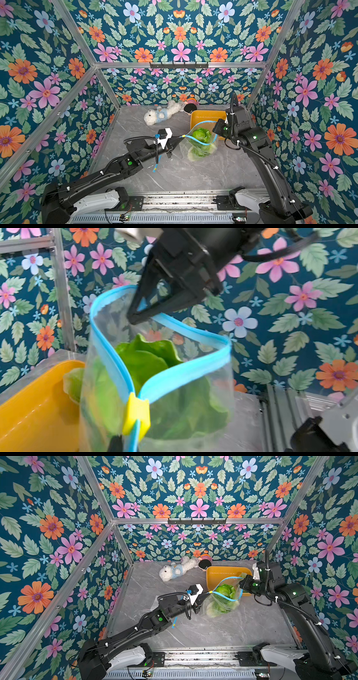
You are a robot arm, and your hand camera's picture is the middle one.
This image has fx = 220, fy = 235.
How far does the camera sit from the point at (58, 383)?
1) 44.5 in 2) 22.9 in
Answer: 2
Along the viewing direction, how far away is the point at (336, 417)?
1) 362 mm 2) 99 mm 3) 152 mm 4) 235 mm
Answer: 1
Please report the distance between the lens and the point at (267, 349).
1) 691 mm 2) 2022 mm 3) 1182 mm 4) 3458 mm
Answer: 1
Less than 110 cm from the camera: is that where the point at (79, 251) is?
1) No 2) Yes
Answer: 2
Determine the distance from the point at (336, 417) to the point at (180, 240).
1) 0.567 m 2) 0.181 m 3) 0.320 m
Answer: 3
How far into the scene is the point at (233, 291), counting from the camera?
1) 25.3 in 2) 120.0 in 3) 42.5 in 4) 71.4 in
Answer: 1
